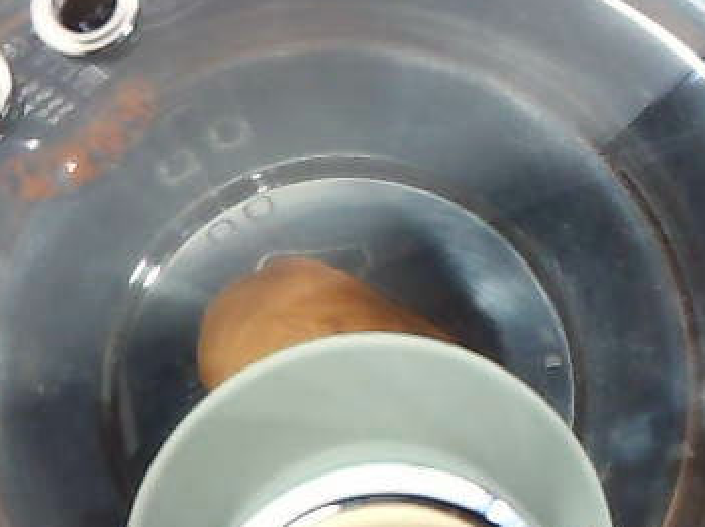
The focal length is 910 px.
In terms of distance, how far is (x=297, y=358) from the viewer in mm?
122

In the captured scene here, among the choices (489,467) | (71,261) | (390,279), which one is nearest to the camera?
(489,467)

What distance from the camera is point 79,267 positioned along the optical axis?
237mm

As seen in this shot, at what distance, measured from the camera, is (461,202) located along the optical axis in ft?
0.833

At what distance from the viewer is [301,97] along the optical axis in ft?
0.748

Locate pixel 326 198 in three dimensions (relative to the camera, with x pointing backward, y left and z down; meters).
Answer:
(-0.255, 0.007, -0.018)

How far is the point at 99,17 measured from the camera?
16.4 centimetres

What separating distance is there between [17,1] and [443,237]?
13.3 centimetres

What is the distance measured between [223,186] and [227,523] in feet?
0.466

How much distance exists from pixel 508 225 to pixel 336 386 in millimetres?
143

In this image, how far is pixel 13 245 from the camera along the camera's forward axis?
0.214 m

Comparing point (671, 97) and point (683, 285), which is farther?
point (683, 285)

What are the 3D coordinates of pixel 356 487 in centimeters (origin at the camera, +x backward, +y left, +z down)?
(-10.3, 0.0, 2.6)

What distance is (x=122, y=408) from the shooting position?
10.05 inches

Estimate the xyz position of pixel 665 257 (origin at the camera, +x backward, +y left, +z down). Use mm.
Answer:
(-239, -82, -2)

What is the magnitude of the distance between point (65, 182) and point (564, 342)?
5.43 inches

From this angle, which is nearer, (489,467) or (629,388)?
(489,467)

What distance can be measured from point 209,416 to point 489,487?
4.0cm

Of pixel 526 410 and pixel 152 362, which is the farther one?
pixel 152 362

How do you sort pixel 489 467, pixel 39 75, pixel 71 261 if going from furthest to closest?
pixel 71 261, pixel 39 75, pixel 489 467

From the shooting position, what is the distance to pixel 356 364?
121mm

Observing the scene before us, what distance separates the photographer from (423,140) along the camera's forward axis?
9.62 inches
